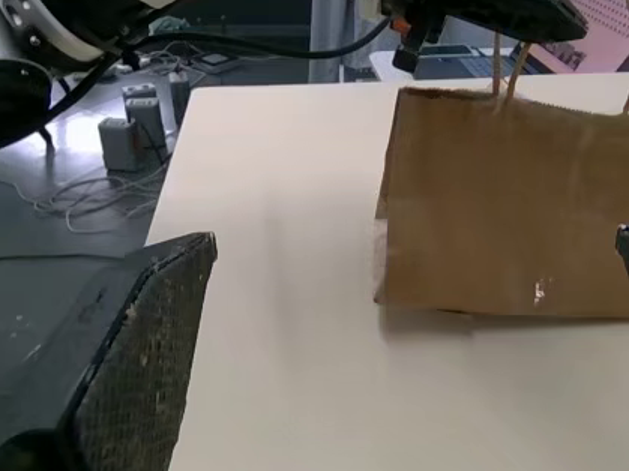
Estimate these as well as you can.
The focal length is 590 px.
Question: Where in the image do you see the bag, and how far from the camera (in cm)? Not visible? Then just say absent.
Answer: (547, 204), 32.8 centimeters

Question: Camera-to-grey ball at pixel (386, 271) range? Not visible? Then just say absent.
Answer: absent

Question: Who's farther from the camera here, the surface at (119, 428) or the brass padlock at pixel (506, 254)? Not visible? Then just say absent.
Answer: absent

